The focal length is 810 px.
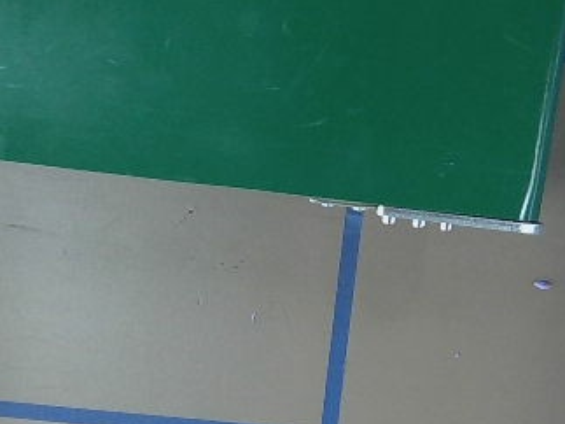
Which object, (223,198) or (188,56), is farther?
(223,198)

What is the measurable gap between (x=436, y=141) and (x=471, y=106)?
0.023 m

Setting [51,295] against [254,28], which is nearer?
[254,28]

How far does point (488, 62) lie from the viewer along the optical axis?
37.0 cm

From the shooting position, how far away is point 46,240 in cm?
47.5

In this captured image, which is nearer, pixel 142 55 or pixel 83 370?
pixel 142 55

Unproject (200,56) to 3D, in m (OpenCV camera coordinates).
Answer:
(-0.038, -0.071, 0.381)

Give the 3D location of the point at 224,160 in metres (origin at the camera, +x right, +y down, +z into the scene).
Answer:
(-0.027, -0.024, 0.385)

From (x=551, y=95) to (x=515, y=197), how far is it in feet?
0.165

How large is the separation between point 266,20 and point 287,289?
0.162 meters

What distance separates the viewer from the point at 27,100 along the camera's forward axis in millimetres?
390

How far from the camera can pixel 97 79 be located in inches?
15.21

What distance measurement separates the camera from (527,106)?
0.371m

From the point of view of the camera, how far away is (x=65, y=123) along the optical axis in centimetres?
39.0

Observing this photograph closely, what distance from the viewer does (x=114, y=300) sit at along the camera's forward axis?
0.478 meters

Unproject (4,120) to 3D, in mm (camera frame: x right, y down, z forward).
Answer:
(-129, -43, 392)

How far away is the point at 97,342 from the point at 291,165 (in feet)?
0.589

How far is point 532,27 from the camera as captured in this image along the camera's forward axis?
36.7cm

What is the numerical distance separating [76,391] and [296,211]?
17.0 cm

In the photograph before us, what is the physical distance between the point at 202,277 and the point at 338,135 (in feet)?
0.454

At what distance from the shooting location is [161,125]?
38.6 centimetres
